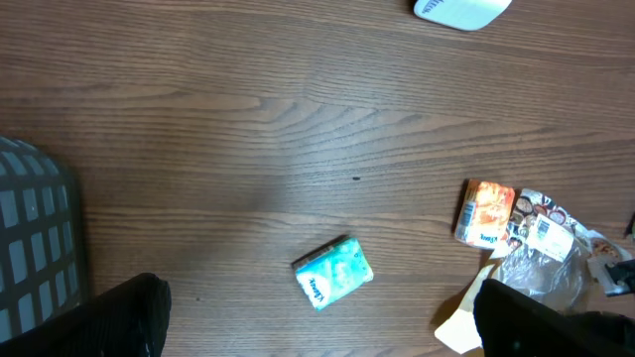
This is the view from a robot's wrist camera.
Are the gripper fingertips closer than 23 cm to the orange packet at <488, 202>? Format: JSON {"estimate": false}
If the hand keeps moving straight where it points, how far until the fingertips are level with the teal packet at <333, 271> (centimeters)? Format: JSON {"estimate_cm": 19.3}
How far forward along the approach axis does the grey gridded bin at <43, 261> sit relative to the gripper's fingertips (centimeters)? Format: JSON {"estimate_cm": 11.1}
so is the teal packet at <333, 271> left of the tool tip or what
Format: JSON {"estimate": false}
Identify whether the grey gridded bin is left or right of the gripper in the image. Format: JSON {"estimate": "left"}
